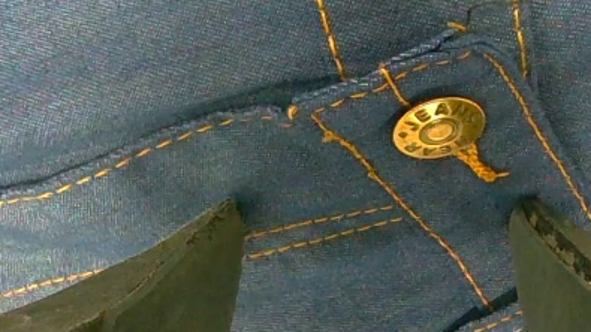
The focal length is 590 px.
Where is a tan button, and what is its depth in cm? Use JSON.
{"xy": [439, 127], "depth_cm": 12.7}
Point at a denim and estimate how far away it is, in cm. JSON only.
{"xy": [120, 65], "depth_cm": 12.8}
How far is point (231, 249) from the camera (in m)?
0.14
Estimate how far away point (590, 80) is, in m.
0.13
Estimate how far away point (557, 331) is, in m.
0.11
